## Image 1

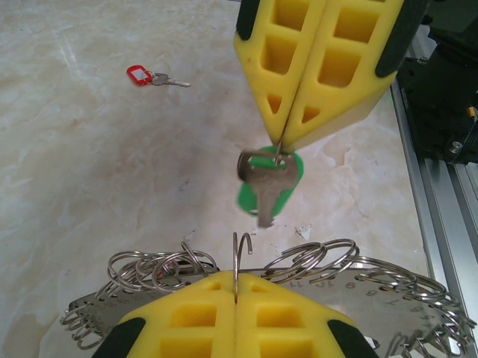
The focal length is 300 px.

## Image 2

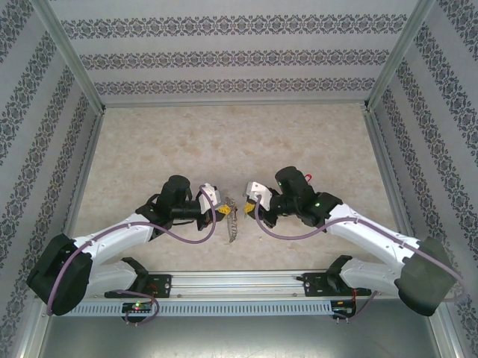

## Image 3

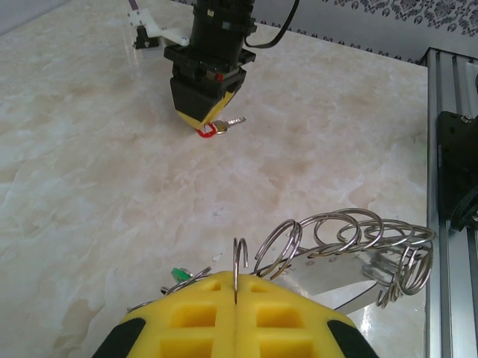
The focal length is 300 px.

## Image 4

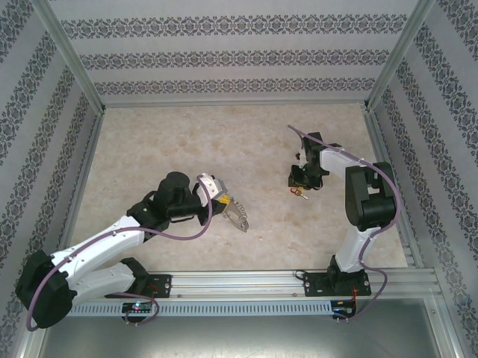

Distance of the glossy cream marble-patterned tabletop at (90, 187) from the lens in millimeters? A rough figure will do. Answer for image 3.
325 millimeters
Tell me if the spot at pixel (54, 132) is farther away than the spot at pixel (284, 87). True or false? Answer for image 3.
false
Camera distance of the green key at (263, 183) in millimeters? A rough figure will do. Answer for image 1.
112 millimeters
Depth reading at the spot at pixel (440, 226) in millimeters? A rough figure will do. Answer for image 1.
261 millimeters
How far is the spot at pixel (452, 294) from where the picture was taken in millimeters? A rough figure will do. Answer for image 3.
277 millimeters
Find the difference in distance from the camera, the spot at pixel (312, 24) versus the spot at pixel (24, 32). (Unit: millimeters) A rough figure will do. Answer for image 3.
112 millimeters
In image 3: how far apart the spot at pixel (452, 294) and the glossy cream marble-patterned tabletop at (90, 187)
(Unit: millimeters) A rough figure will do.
385 millimeters
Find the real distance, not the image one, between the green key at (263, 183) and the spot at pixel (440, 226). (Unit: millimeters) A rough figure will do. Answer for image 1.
232 millimeters
